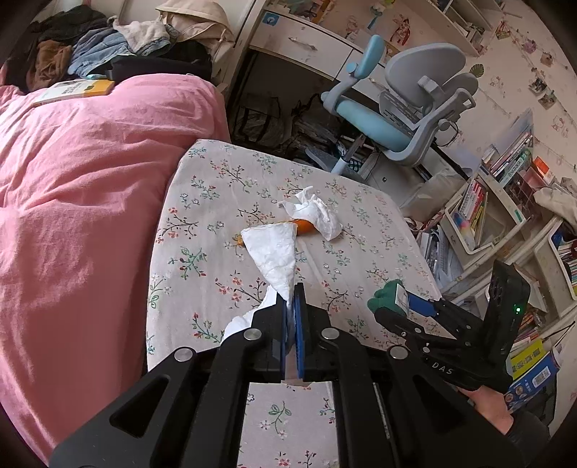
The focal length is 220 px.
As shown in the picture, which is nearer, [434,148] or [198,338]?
[198,338]

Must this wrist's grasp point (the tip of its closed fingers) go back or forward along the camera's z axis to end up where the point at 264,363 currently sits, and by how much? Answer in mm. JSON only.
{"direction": "back", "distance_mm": 66}

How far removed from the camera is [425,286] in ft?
1.229

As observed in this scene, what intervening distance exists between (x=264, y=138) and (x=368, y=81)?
2.252 feet

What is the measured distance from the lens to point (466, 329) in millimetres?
167

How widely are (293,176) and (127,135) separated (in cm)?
29.6

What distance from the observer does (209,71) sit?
1.881 ft

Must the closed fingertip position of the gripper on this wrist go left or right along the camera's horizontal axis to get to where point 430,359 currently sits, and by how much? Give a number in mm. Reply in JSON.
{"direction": "right", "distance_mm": 116}

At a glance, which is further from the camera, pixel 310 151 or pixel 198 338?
pixel 310 151

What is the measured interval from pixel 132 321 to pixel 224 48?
0.880 m

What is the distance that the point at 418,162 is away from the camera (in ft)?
2.172

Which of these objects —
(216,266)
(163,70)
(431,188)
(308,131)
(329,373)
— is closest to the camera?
(329,373)

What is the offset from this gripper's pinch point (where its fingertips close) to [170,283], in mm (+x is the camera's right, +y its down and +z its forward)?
(-115, 14, 63)

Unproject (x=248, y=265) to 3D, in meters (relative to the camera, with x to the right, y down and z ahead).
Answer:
(-0.044, 0.036, 0.251)

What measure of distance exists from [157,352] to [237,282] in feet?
0.374

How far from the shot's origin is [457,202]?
29.23 inches

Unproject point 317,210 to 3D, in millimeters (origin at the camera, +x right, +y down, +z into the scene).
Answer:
(47, -38, 339)

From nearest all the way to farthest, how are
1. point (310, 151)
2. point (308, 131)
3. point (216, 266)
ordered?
point (216, 266)
point (310, 151)
point (308, 131)

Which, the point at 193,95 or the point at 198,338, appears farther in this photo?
the point at 193,95

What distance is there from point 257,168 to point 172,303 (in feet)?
0.863

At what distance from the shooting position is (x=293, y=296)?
0.105 meters

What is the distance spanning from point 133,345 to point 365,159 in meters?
1.366

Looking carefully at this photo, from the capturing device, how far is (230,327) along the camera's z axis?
5.20 inches

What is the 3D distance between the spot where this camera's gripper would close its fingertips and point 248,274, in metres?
0.121

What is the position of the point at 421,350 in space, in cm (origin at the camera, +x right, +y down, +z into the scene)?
(11.4, 9.8, 14.4)

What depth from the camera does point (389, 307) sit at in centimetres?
20.1

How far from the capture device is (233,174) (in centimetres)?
33.7
